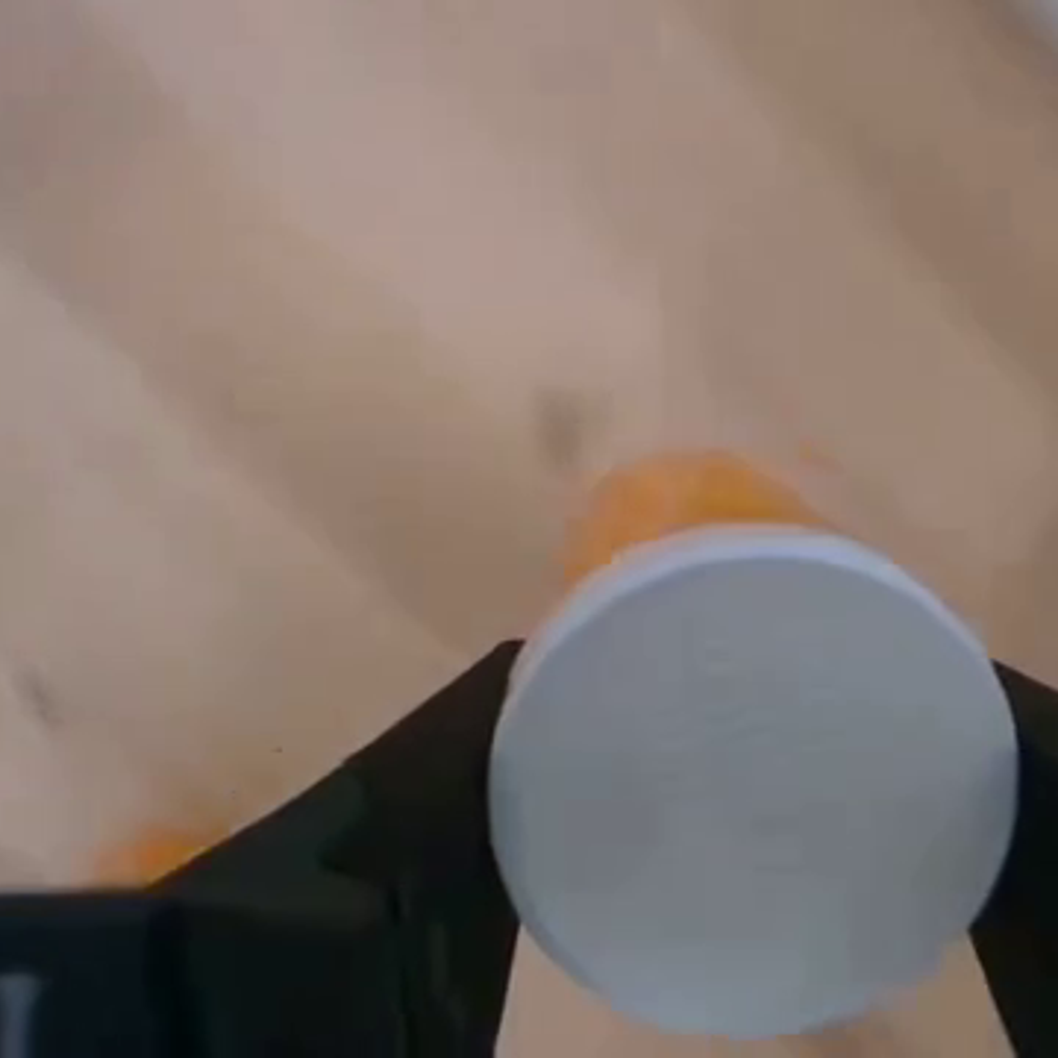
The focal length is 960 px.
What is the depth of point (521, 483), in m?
0.213
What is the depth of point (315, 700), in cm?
20.9
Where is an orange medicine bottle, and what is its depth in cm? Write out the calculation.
Location: (753, 771)
Edge pixels: (515, 662), (998, 878)
Size in pixels = sqrt((998 - 515)^2 + (878 - 662)^2) = 529 px
Physical size ≈ 4.5 cm
Depth = focal length * physical size / size in pixels = 960 * 4.5 / 529 = 8.2 cm
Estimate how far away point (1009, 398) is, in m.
0.235
